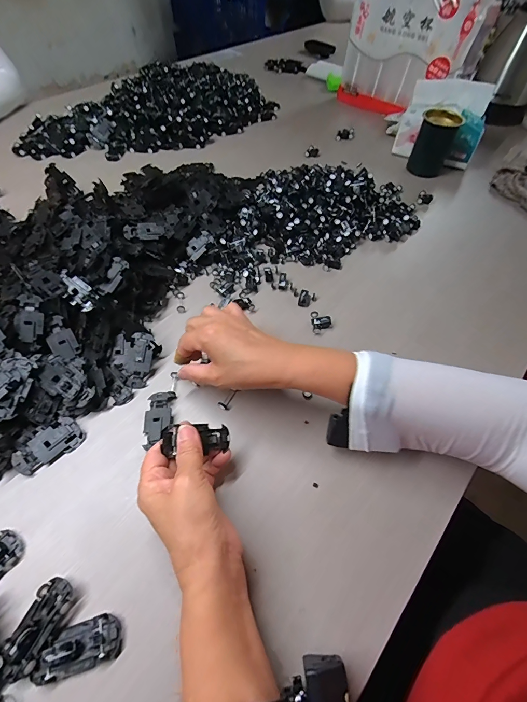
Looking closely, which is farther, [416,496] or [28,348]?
[28,348]

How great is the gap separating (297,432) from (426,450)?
0.131 metres

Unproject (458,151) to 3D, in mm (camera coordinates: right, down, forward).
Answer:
(394, -405, 687)

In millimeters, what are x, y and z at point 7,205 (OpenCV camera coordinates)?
(-460, -261, 608)

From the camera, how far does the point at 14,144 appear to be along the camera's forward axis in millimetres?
715

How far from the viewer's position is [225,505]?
332mm

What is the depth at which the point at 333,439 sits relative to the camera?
1.148ft

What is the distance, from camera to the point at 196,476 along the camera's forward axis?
272 millimetres

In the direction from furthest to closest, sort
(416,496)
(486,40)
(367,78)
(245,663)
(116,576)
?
1. (486,40)
2. (367,78)
3. (416,496)
4. (116,576)
5. (245,663)

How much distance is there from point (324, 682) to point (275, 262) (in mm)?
480

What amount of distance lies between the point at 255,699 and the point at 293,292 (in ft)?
1.379

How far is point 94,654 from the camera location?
263 mm

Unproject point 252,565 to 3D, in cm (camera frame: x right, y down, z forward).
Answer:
(-1.0, 19.3, 30.5)

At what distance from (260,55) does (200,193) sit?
0.915 metres

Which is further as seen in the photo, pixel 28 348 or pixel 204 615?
pixel 28 348

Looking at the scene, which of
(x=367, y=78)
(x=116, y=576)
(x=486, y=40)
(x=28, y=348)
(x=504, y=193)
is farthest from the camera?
(x=486, y=40)

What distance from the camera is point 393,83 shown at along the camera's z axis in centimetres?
83.7

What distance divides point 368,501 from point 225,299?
30.4 cm

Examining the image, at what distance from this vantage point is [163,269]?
19.16 inches

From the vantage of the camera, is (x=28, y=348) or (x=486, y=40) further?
(x=486, y=40)

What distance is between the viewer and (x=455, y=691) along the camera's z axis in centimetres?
29.8

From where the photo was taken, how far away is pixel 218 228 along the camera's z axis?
1.731 feet

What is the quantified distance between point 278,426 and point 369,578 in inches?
6.35
